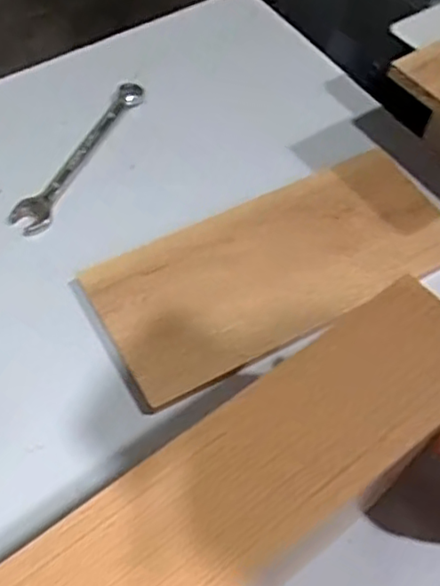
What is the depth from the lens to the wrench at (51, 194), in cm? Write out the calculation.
Edges: (144, 90), (22, 230)
Real size across the line of sight ≈ 16.6 cm
Apparent size = √((144 - 22)² + (230 - 90)²) = 186 px
Focal length ≈ 620 px
Distance = focal length · real size / apparent size = 620 · 16.6 / 186 = 55.3 cm
